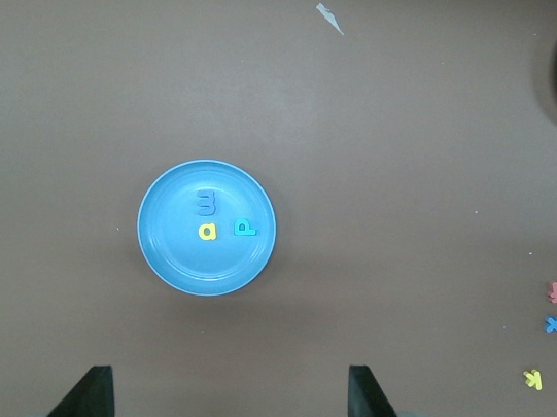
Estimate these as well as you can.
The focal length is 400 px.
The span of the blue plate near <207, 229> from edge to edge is 19.7 cm.
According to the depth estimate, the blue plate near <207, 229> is 58.6 cm from the camera.
